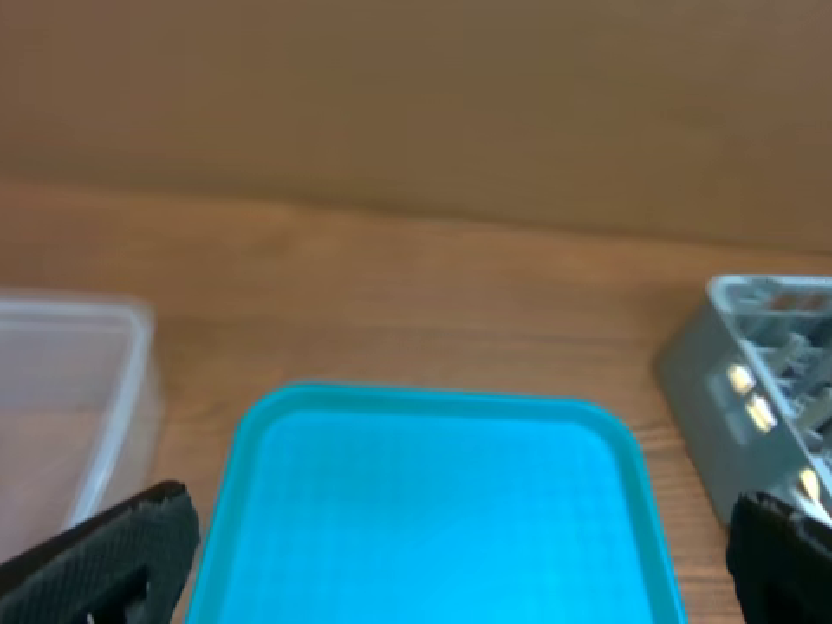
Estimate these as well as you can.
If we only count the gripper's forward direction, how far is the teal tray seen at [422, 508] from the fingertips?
0.222m.

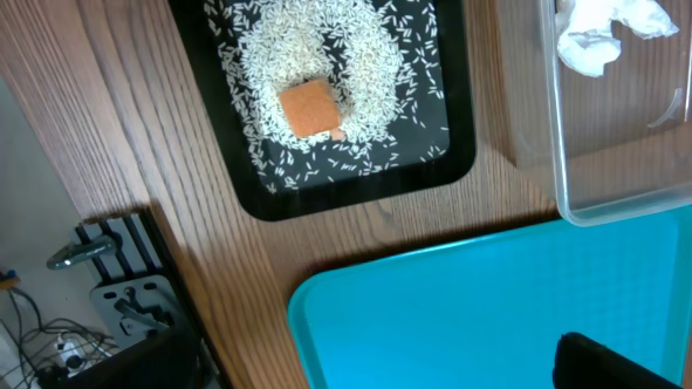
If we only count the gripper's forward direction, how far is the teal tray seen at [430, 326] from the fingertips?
0.232m.

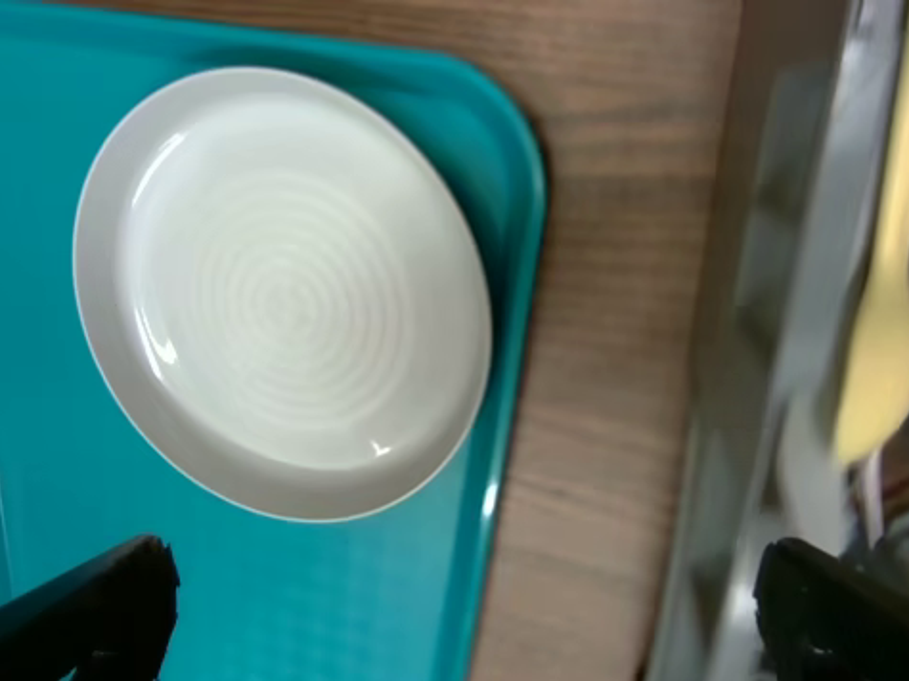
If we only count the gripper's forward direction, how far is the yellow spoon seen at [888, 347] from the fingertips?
0.071m.

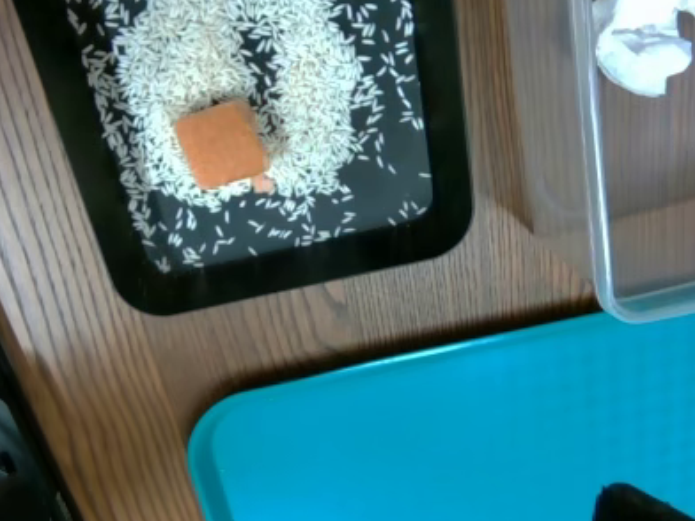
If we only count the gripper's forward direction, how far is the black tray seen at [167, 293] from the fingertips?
0.221m.

